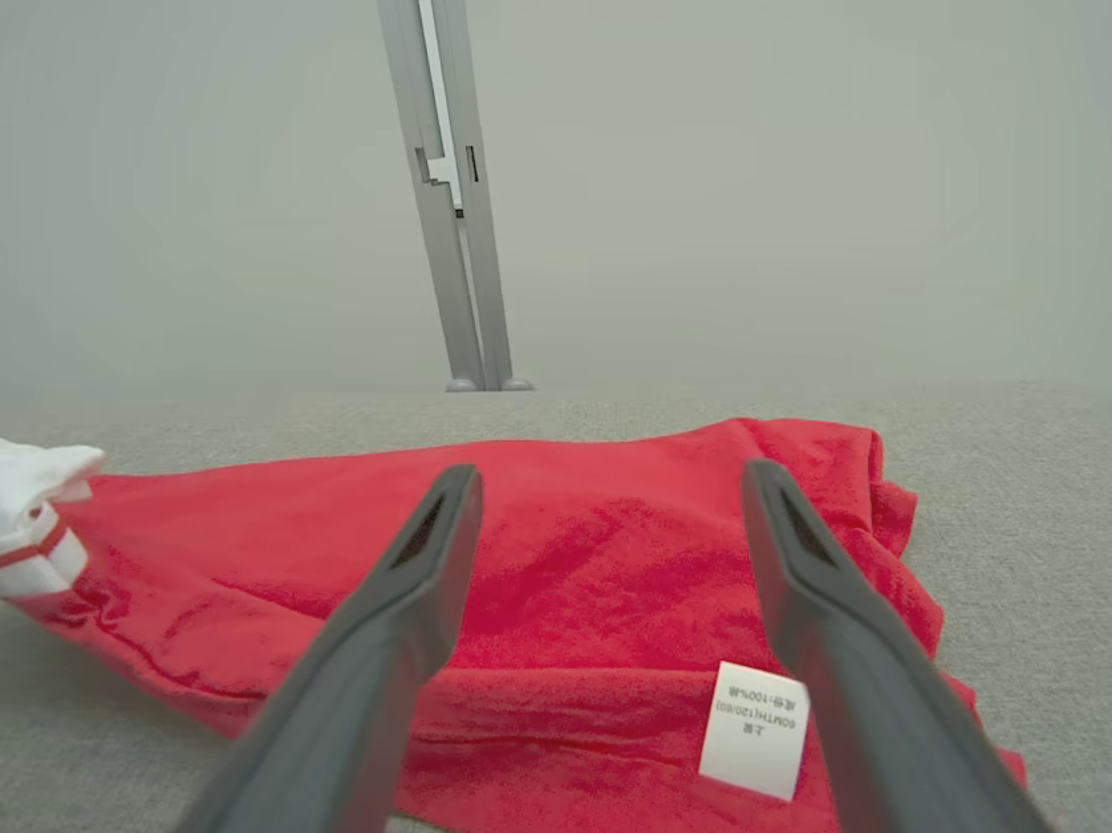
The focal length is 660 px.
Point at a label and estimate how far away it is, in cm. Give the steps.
Pixel: (755, 731)
Edge pixels: (744, 787), (768, 673)
Apparent size = sqrt((768 - 744)**2 + (787 - 673)**2) = 116 px
Physical size ~ 3.3 cm
Distance from the camera = focal length * physical size / apparent size = 660 * 3.3 / 116 = 18.8 cm
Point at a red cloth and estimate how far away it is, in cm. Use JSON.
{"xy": [589, 578], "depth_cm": 23.7}
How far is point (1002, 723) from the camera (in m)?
0.215
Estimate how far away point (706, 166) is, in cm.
67.5
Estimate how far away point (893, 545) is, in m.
0.280
